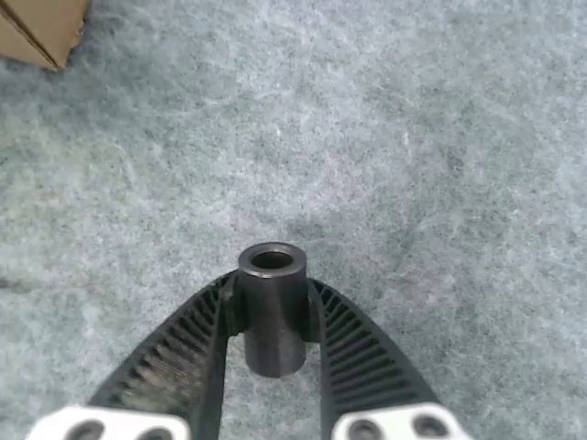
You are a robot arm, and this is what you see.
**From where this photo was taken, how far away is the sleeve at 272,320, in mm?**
116 mm

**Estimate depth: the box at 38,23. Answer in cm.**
12.7 cm

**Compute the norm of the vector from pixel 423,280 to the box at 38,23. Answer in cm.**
15.3 cm

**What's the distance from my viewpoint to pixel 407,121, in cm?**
16.2 cm

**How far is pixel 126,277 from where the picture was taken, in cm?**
14.1 cm

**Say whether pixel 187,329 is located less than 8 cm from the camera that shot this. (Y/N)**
N

